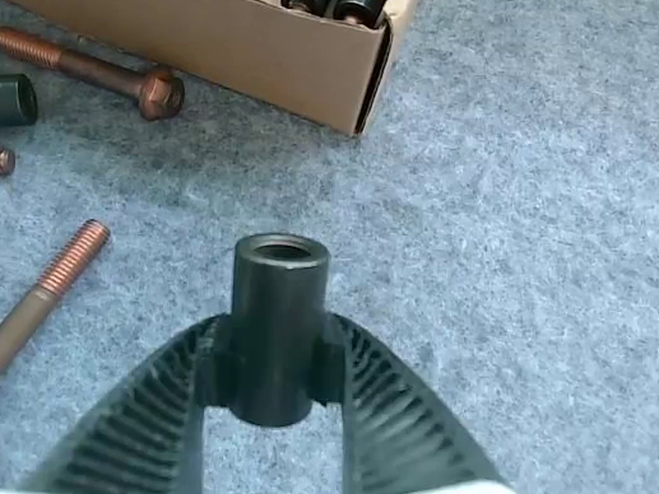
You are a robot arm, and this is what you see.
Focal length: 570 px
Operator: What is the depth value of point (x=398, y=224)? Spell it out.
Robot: Eight inches.
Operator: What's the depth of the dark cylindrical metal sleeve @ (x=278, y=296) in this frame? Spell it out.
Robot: Four inches.
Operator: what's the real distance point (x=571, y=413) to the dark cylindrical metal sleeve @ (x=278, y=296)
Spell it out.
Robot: Five inches.
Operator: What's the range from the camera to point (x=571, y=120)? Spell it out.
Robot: Nine inches.
